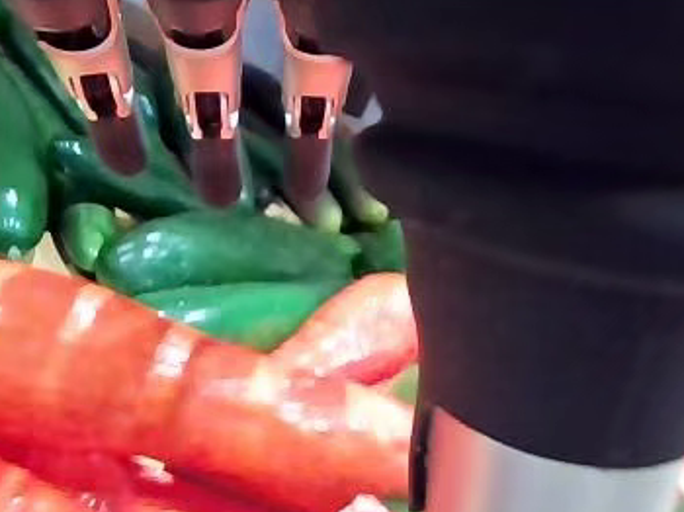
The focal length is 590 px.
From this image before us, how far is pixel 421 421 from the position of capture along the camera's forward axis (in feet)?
0.25

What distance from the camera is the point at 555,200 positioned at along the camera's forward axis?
52mm

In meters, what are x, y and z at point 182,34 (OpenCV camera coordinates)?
(-0.038, -0.053, 0.142)

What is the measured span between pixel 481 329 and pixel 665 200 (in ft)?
0.07

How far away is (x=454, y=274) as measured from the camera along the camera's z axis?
61 mm

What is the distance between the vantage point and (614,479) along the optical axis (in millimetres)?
63

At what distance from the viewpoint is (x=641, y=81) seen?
1.85 inches

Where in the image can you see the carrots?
(108,384)

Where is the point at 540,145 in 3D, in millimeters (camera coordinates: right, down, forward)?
(17, -10, 53)

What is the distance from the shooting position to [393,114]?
0.196ft

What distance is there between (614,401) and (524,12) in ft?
0.12

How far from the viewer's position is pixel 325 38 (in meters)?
0.06

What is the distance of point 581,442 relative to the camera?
61mm

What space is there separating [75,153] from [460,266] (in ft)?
0.98
